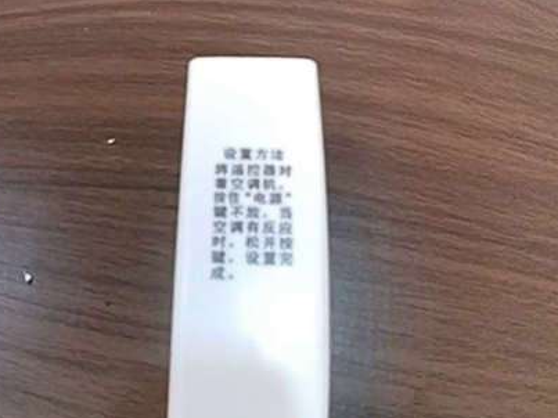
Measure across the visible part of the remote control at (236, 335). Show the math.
Actual size ≈ 2.8 cm
Edges: (170, 333), (329, 340)
Size in the image = √((329 - 170)² + (340 - 333)²) = 159 px
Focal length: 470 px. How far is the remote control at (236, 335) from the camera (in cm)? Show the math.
Depth = focal length × actual size / size in the image = 470 × 2.8 / 159 = 8.3 cm
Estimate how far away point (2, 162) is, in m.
0.122
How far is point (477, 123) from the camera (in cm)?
11.8
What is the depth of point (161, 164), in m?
0.119
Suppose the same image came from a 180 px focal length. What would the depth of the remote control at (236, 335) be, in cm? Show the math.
Depth = focal length × actual size / size in the image = 180 × 2.8 / 159 = 3.2 cm
